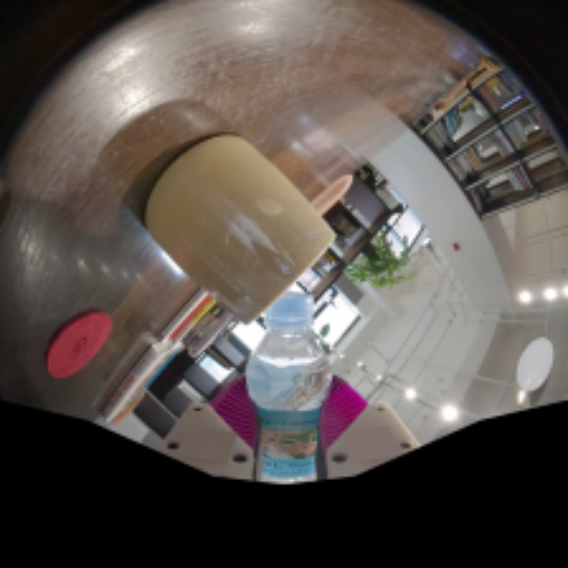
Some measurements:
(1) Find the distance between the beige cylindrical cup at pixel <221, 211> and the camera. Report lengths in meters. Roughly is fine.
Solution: 0.09 m
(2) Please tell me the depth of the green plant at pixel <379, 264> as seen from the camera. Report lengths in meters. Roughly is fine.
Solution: 1.80 m
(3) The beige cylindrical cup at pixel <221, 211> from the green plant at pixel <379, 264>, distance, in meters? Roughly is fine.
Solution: 1.91 m
